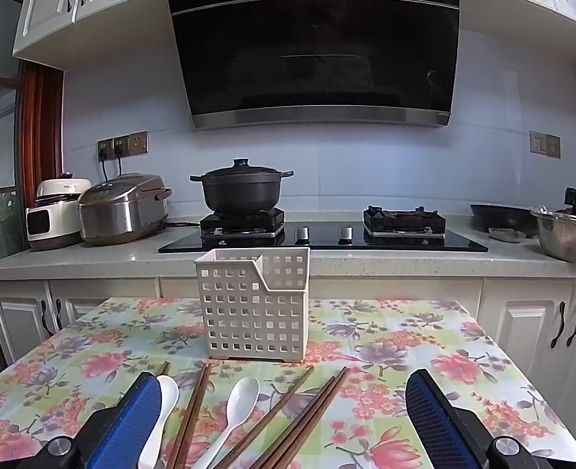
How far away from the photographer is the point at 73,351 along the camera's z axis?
47.9 centimetres

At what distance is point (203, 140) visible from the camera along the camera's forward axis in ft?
4.182

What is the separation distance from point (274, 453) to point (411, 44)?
1.130 m

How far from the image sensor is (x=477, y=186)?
1.190 meters

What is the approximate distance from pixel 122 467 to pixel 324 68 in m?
1.141

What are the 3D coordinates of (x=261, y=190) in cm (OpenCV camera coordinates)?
(-7.3, -12.1, 93.2)

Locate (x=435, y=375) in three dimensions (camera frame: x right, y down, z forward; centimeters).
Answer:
(20.0, 18.2, 39.9)

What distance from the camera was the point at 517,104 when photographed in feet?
3.648

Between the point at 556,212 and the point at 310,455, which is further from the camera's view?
the point at 556,212

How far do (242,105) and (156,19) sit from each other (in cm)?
52.2

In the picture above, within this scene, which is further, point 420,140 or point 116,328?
point 420,140

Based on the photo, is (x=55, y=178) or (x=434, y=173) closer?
(x=434, y=173)

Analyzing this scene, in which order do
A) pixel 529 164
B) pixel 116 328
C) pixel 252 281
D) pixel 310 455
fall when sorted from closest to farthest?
pixel 310 455 < pixel 252 281 < pixel 116 328 < pixel 529 164

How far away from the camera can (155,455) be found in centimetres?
25.6

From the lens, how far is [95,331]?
56.3cm

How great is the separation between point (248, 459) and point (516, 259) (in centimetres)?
69.1

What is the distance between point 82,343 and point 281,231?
638 mm

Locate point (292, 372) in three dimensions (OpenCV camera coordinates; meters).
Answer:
(0.007, 0.182, 0.428)

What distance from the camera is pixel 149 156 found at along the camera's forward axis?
1306 mm

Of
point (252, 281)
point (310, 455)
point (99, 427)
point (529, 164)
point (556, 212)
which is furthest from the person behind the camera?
point (529, 164)

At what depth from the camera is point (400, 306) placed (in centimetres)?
65.2

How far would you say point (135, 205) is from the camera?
3.274ft

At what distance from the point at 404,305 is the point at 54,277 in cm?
88.3
